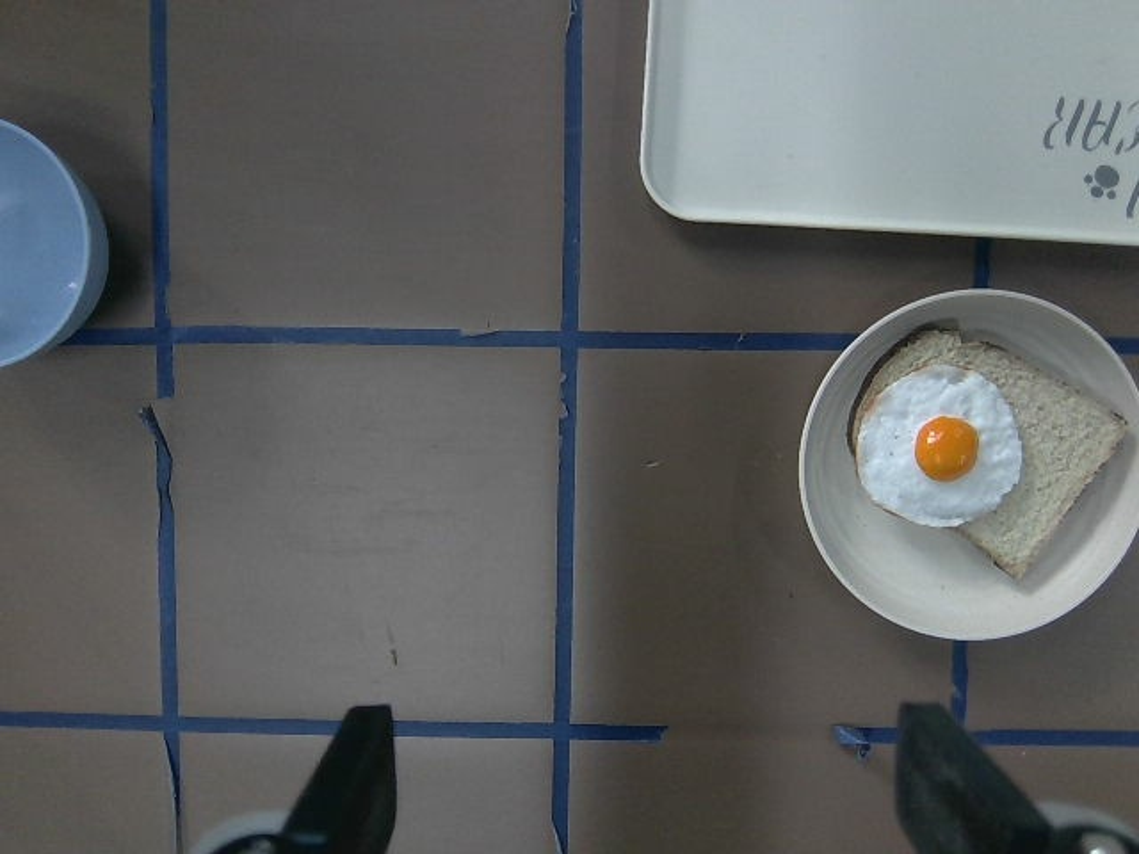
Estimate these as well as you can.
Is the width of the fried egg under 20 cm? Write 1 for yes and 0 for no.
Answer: 1
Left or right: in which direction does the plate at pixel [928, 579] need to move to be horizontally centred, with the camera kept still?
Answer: left
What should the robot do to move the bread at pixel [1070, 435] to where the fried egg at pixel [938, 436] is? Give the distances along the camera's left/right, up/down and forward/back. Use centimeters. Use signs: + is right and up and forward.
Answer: (-7.9, -0.1, -1.0)
